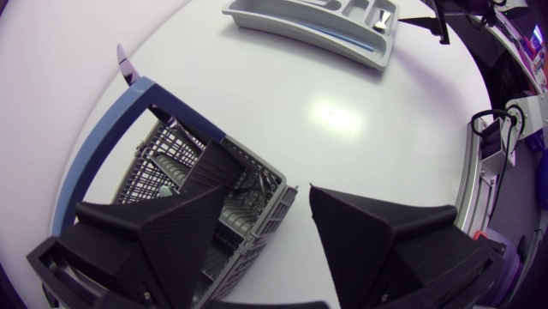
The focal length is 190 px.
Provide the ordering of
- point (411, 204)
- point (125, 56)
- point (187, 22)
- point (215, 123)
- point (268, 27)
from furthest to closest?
point (187, 22), point (268, 27), point (215, 123), point (411, 204), point (125, 56)

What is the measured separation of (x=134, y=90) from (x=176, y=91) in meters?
0.310

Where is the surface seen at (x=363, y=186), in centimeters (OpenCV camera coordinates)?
(13.3, 6.4, 23.6)

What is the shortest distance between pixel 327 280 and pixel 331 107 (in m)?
0.252

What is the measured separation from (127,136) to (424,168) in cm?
56.4

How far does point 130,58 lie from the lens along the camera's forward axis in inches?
18.62

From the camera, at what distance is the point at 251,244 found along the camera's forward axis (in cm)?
13.8

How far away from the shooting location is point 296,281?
0.206 metres

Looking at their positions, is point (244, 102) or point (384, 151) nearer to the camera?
point (384, 151)

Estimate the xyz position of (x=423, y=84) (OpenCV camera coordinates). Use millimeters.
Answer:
(302, -106, 271)

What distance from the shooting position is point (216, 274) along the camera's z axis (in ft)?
0.494

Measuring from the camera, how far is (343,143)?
0.865ft

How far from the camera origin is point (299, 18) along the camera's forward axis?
36.5 cm

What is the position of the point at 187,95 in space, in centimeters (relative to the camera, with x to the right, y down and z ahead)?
(-15.2, -8.6, 35.0)

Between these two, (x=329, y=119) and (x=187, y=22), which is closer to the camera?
(x=329, y=119)

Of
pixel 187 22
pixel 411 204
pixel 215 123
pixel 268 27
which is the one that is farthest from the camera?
pixel 187 22

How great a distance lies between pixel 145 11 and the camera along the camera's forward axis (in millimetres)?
438

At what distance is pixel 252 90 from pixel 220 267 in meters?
0.270

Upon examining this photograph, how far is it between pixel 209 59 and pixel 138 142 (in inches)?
9.03

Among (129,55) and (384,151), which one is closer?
(384,151)

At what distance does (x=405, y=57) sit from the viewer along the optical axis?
0.299 metres

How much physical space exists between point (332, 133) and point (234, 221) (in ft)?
0.609

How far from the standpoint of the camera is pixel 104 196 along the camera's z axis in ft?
1.007
